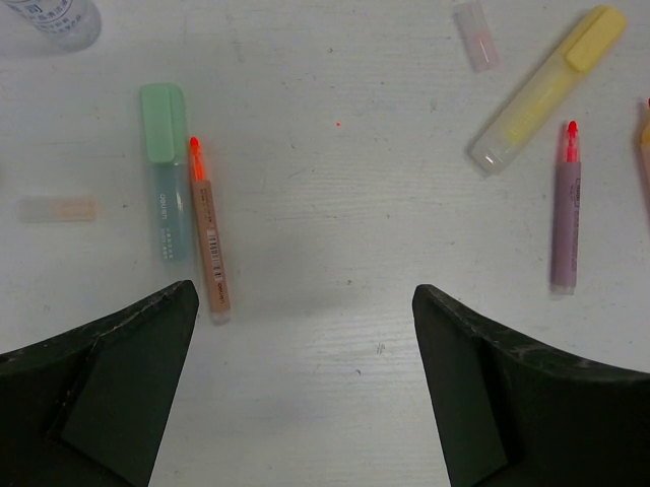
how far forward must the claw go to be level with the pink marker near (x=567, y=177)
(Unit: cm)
About 10.2 centimetres along the axis.
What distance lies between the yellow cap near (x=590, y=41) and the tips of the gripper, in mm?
Roughly 226 millimetres.
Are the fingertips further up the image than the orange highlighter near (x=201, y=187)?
No.
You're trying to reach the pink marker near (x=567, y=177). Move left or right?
Pretty sure it's right.
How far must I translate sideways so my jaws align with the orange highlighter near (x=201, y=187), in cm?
6.0 centimetres to the left to line up with the orange highlighter near (x=201, y=187).
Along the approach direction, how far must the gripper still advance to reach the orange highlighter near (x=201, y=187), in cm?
Roughly 8.6 centimetres.
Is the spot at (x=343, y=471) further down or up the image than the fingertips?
The spot at (x=343, y=471) is further down in the image.
